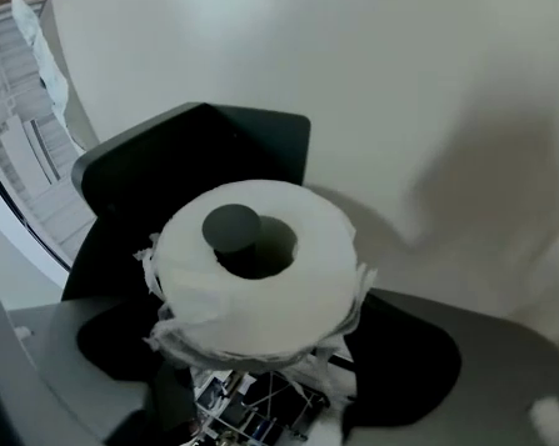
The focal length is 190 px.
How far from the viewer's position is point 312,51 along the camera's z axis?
0.245ft

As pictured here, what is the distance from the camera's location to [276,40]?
0.075m

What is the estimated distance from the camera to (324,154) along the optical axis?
0.118 meters

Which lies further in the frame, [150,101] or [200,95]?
[150,101]

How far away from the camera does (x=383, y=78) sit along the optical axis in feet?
0.236

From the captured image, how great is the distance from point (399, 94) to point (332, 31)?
0.154 feet

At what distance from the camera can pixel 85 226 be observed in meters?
0.678

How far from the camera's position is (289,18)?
0.208 feet

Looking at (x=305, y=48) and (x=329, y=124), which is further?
(x=329, y=124)

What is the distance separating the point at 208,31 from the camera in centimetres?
7.8

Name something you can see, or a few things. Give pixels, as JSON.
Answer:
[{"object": "black holder", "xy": [196, 153]}, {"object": "white toilet paper roll", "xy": [255, 272]}]

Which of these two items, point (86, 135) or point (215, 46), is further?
point (86, 135)

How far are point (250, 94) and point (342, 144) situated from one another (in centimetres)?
6.9

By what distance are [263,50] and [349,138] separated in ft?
0.244

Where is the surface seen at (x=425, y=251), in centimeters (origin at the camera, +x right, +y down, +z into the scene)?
(11.5, 2.6, 13.3)

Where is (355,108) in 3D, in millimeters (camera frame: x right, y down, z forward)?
(44, -62, 89)

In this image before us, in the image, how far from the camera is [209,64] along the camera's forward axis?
0.096 meters

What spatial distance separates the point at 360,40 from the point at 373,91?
0.027 m
